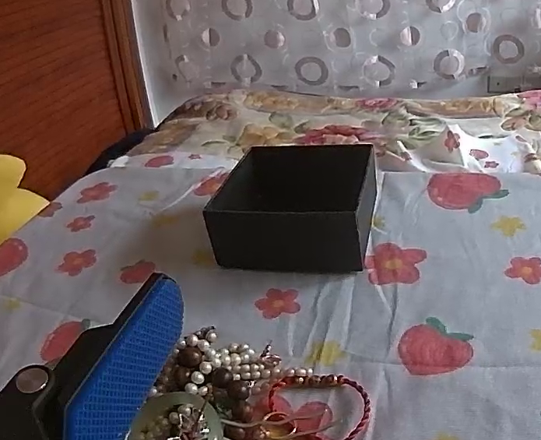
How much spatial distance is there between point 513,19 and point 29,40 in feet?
6.264

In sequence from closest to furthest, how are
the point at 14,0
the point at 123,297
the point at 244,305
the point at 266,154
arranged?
the point at 244,305 → the point at 123,297 → the point at 266,154 → the point at 14,0

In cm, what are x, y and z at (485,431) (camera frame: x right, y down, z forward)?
(11.2, 12.4, 23.2)

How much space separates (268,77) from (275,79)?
1.60 inches

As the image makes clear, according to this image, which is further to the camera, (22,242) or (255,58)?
(255,58)

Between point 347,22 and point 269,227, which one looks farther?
point 347,22

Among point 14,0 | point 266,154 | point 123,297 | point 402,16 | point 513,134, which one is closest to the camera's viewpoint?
point 123,297

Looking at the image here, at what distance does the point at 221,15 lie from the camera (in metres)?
2.178

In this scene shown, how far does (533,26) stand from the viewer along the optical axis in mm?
1770

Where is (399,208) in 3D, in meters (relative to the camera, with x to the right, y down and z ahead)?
(0.123, -0.010, 0.450)

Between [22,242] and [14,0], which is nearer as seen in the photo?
[22,242]

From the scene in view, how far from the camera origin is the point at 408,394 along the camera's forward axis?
27.0 centimetres

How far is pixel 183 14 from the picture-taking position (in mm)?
2225

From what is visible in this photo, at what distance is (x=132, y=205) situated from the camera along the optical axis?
543 mm

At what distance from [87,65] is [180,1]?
111.0 cm

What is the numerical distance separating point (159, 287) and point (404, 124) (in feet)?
4.210

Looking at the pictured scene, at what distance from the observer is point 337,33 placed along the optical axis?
2069mm

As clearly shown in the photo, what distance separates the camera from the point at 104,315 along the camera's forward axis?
1.251ft

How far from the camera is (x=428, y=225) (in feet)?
1.364

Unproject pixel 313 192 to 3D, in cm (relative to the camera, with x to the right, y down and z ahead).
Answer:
(4.3, -2.7, 48.1)

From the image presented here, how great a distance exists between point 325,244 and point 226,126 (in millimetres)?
1070

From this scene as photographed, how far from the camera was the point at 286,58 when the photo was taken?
2.204m

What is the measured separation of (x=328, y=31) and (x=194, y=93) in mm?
779
